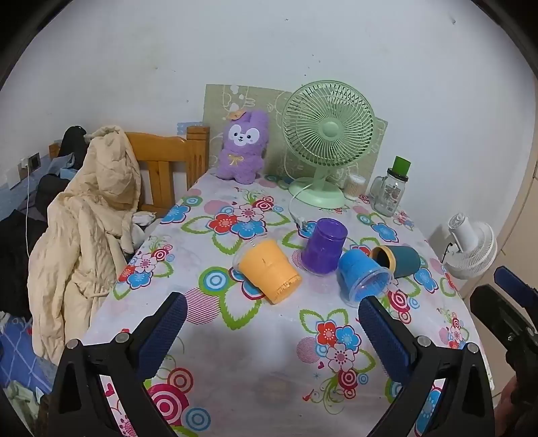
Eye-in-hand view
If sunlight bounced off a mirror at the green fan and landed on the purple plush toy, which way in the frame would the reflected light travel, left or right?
Left
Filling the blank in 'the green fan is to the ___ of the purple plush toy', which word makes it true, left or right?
Right
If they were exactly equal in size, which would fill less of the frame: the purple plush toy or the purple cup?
The purple plush toy
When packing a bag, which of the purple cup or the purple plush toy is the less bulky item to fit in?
The purple cup
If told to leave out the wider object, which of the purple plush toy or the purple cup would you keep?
The purple cup
